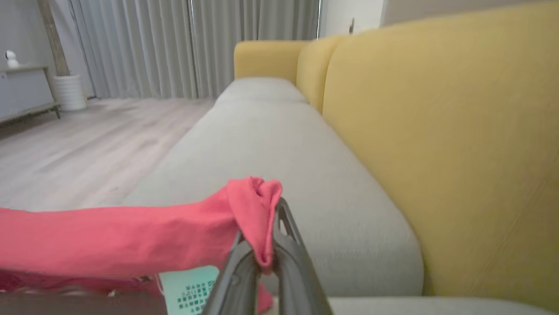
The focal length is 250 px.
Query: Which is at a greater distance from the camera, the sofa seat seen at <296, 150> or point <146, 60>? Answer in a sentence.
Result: Between the sofa seat seen at <296, 150> and point <146, 60>, the one lying at greater depth is point <146, 60>.
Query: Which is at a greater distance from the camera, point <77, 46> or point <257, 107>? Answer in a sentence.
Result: Between point <77, 46> and point <257, 107>, the one lying at greater depth is point <77, 46>.
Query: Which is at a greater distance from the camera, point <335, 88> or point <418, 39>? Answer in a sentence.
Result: Between point <335, 88> and point <418, 39>, the one lying at greater depth is point <335, 88>.
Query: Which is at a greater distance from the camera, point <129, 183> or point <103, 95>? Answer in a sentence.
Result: Between point <129, 183> and point <103, 95>, the one lying at greater depth is point <103, 95>.
